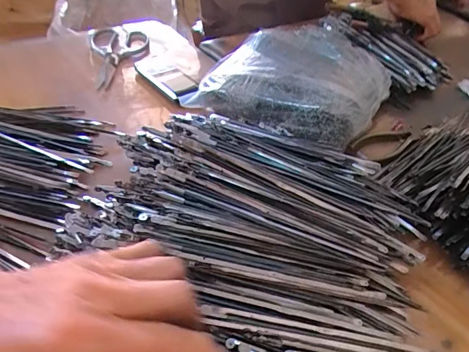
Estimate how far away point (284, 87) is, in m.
0.52
